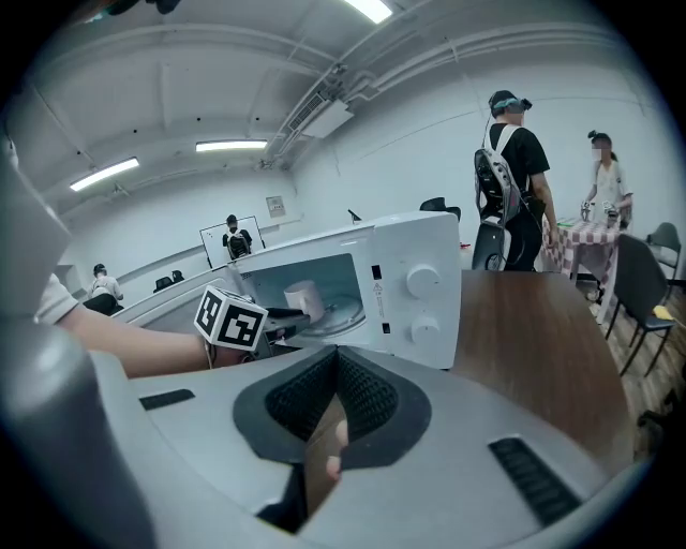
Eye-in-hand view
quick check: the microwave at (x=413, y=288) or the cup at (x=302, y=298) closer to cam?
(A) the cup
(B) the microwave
(B)
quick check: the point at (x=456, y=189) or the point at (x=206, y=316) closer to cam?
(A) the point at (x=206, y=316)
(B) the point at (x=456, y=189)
(A)
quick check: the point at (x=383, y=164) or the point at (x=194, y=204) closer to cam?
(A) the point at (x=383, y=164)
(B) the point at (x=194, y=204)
(A)
